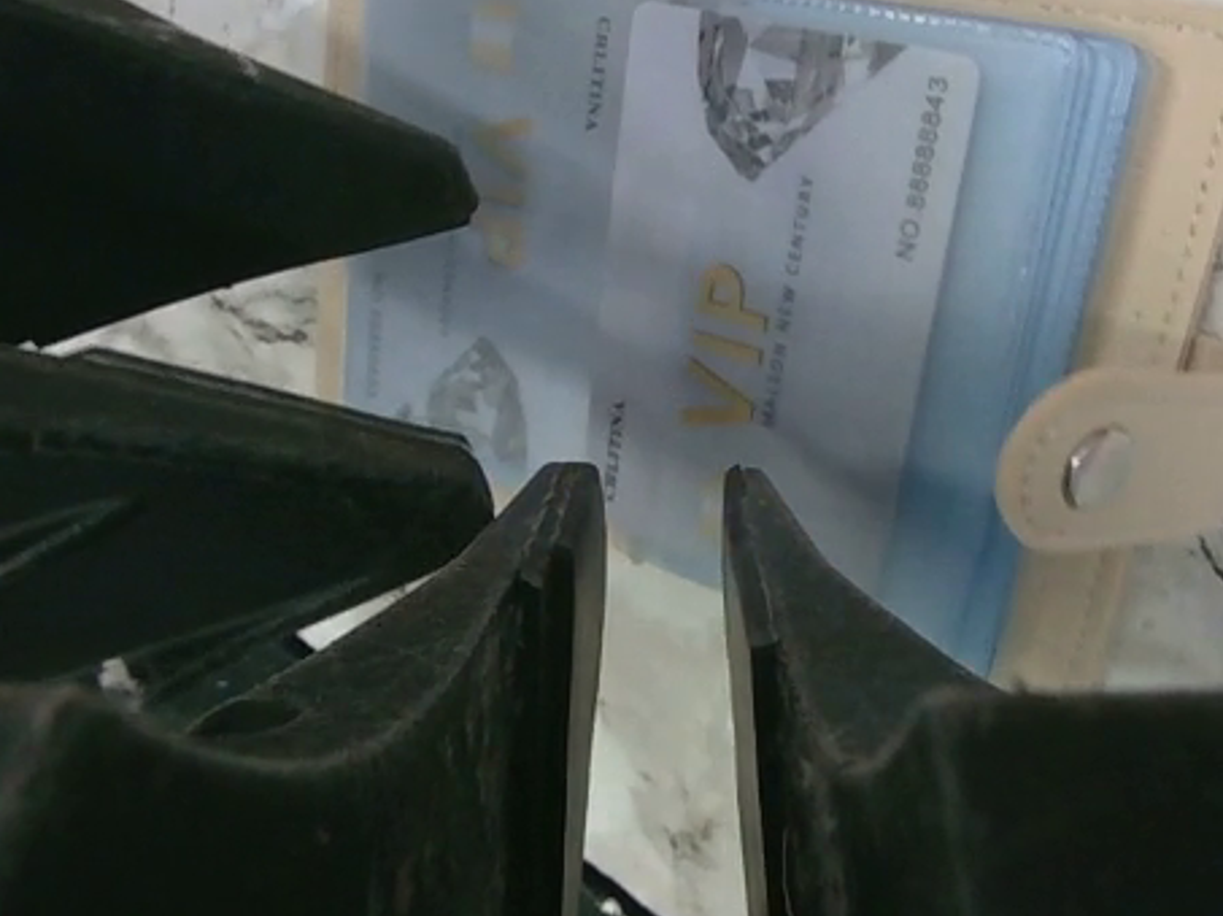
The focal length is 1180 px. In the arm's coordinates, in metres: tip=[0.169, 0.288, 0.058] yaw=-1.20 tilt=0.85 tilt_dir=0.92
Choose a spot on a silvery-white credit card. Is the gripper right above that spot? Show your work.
Silvery-white credit card: pixel (762, 279)
Spot straight below the gripper: (787, 430)
Gap right in the image ~ -0.004 m
Gap up in the image ~ 0.023 m
Image right, in the arm's axes = (cos(yaw), sin(yaw)) = (cos(-1.20), sin(-1.20)) = (0.362, -0.932)
Image up, in the arm's axes = (-sin(yaw), cos(yaw)) = (0.932, 0.362)
Move = gap right * image right + gap up * image up = -0.004 * (0.362, -0.932) + 0.023 * (0.932, 0.362) = (0.020, 0.012) m
Target = tip + move = (0.169, 0.288) + (0.020, 0.012) = (0.189, 0.300) m
Distance to move = sqrt(0.020**2 + 0.012**2) = 0.023 m
Lined up (within 0.02 m)? 0.023 >= 0.02, so no
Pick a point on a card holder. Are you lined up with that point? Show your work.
Card holder: pixel (1119, 77)
Spot straight below the gripper: (787, 430)
Gap right in the image ~ 0.046 m
Gap up in the image ~ 0.051 m
Image right, in the arm's axes = (cos(yaw), sin(yaw)) = (cos(-1.20), sin(-1.20)) = (0.362, -0.932)
Image up, in the arm's axes = (-sin(yaw), cos(yaw)) = (0.932, 0.362)
Move = gap right * image right + gap up * image up = 0.046 * (0.362, -0.932) + 0.051 * (0.932, 0.362) = (0.064, -0.024) m
Target = tip + move = (0.169, 0.288) + (0.064, -0.024) = (0.233, 0.264) m
Distance to move = sqrt(0.064**2 + (-0.024)**2) = 0.068 m
Lined up (within 0.02 m)? 0.068 >= 0.02, so no
